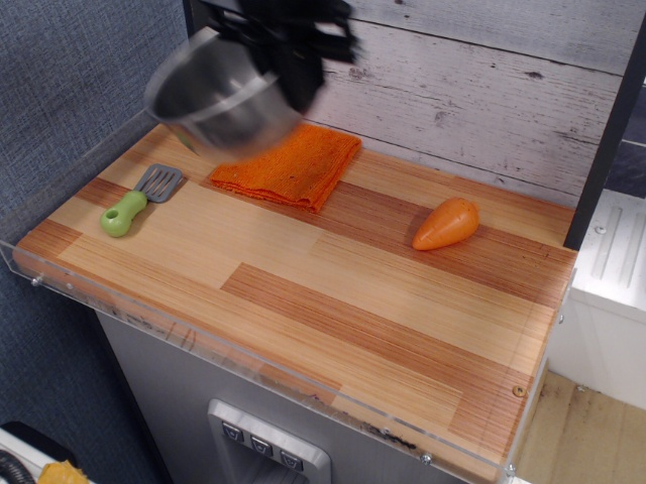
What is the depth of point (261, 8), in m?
0.326
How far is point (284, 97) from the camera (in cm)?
38.2
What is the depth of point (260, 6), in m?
0.325
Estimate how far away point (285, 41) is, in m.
0.337
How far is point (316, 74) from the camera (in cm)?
37.4
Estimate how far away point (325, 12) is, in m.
0.317
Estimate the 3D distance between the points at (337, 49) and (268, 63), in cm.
5.1
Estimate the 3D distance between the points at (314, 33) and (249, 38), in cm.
3.8
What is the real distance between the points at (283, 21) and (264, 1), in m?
0.014
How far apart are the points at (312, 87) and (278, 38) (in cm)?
3.8
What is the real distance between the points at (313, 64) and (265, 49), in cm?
3.1
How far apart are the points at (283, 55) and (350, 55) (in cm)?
4.1
